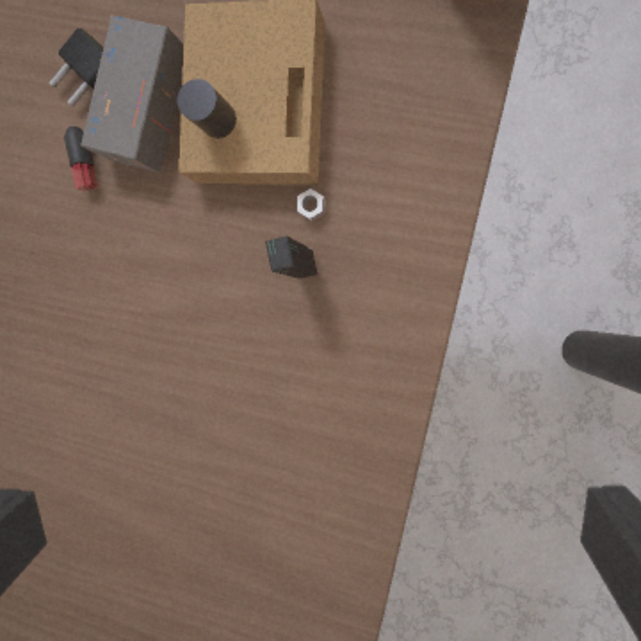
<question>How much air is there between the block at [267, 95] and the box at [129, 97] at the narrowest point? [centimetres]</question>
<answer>0.8 centimeters</answer>
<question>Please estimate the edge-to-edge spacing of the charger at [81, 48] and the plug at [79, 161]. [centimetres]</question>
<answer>1.5 centimeters</answer>
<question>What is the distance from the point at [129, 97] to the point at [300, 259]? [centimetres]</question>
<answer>15.0 centimeters</answer>
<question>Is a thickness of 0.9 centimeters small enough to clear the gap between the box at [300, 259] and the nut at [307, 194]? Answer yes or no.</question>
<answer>yes</answer>
